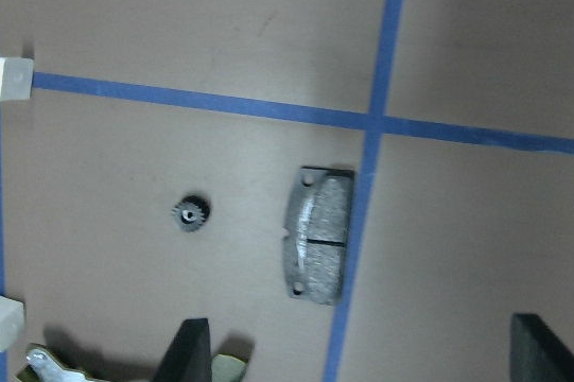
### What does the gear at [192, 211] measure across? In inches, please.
About 0.9 in.

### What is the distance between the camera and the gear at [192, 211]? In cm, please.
About 30.8 cm.

